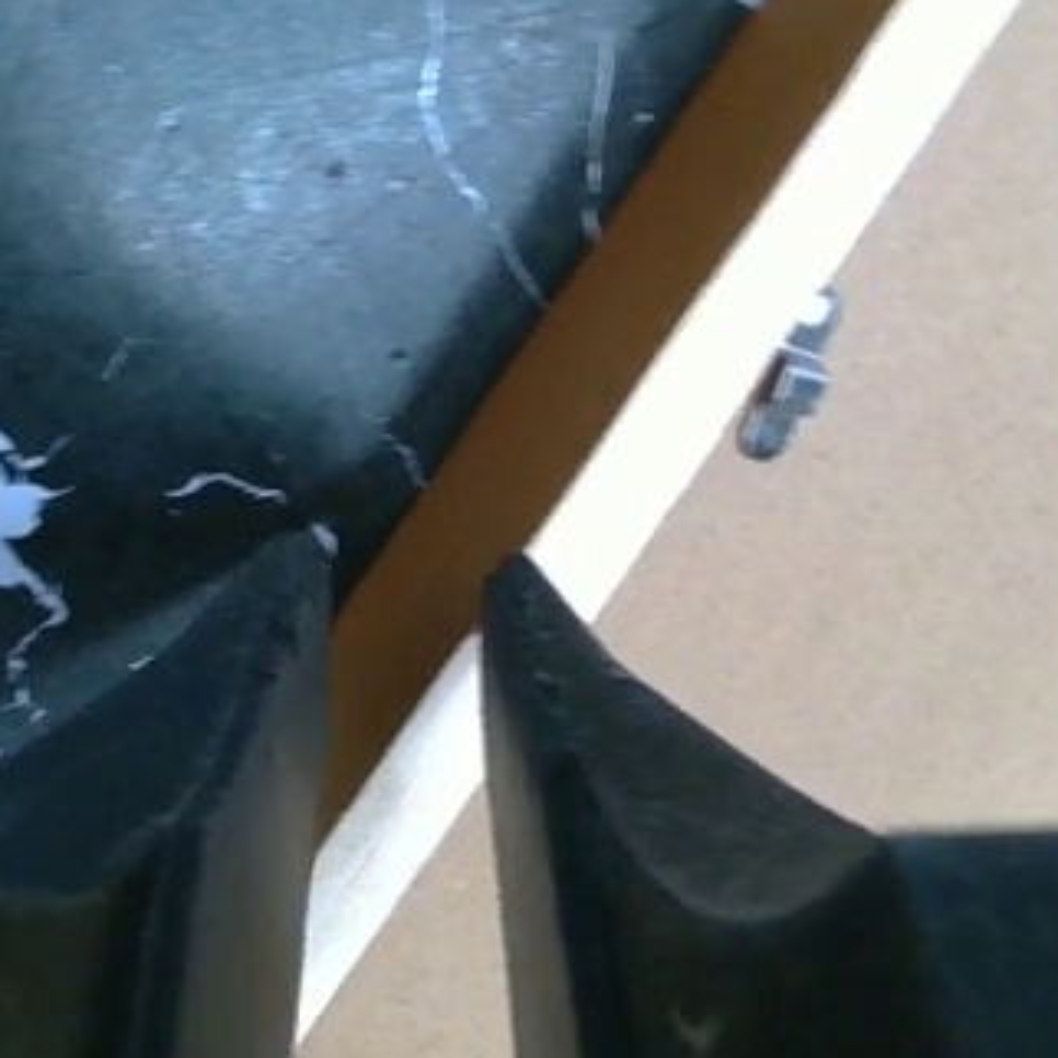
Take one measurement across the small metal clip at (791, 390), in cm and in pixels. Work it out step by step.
True size ≈ 2.2 cm
Opposite edges: (756, 457), (840, 301)
Size in the image = sqrt((840 - 756)^2 + (457 - 301)^2) = 177 px
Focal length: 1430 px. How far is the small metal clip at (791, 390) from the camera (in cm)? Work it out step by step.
Distance from the camera = focal length * true size / size in the image = 1430 * 2.2 / 177 = 17.8 cm
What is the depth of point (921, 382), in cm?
19.2
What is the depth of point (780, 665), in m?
0.201
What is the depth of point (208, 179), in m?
0.139
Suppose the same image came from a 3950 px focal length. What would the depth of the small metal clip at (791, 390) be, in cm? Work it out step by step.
Distance from the camera = focal length * true size / size in the image = 3950 * 2.2 / 177 = 49.1 cm
